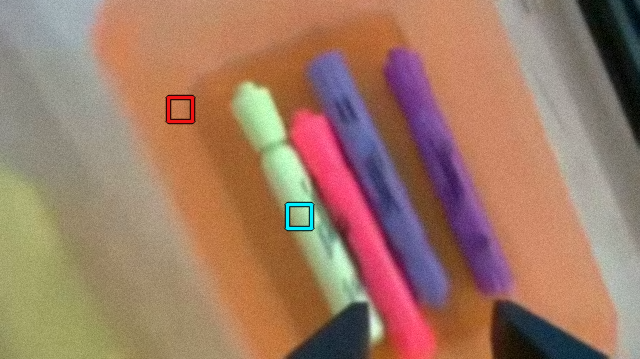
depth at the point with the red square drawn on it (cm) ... 20.5
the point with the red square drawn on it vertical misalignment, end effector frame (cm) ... up by 3.8
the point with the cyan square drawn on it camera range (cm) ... 19.5
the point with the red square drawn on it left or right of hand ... left
